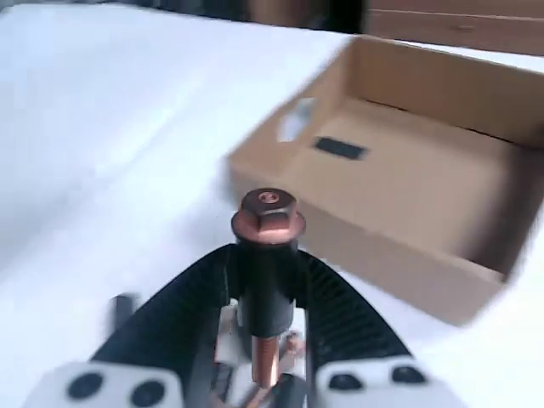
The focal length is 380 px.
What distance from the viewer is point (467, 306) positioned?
0.715 feet

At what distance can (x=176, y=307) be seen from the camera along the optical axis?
0.098 meters

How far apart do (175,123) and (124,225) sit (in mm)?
134

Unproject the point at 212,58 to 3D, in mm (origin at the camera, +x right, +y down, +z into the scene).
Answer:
(-84, -184, 483)

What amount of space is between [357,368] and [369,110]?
0.334 meters

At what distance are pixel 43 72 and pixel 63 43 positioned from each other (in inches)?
2.96

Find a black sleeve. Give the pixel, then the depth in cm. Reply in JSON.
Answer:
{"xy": [264, 292], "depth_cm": 11.9}

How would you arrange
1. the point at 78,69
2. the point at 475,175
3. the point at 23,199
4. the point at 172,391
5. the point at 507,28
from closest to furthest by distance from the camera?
the point at 172,391
the point at 475,175
the point at 23,199
the point at 78,69
the point at 507,28

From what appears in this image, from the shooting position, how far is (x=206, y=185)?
0.343 meters

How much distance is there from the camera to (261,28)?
515 millimetres

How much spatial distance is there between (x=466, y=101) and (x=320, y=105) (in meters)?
0.127

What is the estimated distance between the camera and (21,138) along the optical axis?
422mm

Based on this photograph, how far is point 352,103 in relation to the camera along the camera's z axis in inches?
15.46

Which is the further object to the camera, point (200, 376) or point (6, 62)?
point (6, 62)

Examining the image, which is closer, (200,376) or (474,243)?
(200,376)

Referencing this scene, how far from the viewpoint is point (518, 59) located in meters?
0.407

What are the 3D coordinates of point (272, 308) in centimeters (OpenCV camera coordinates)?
(-0.2, 3.4, 12.5)

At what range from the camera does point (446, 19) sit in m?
1.266
